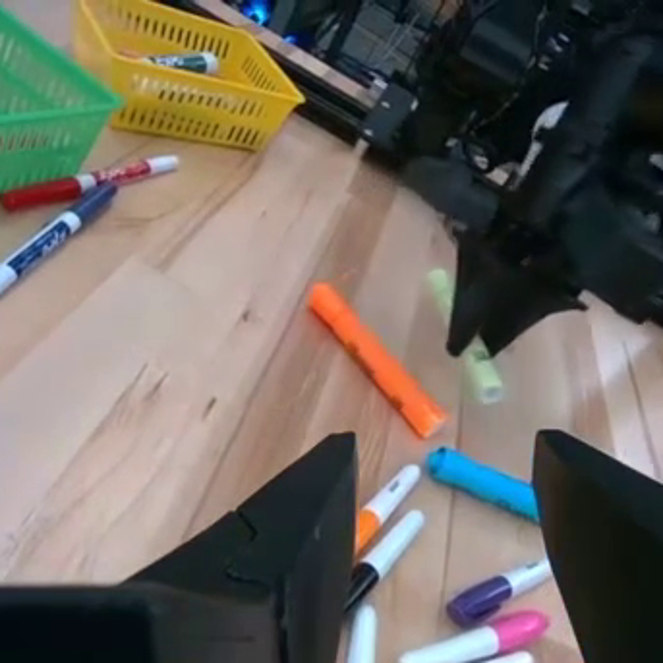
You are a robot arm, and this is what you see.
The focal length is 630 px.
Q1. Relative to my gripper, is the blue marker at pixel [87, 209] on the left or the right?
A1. left

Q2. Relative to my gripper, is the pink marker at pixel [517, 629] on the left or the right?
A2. right

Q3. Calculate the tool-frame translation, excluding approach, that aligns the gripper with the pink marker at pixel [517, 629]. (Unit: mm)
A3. right: 47; down: 165

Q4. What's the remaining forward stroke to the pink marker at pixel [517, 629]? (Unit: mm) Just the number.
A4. 134

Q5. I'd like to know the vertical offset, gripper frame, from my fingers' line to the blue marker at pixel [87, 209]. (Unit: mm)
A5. up: 12

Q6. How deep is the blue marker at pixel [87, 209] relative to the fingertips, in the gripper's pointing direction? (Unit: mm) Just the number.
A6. 262

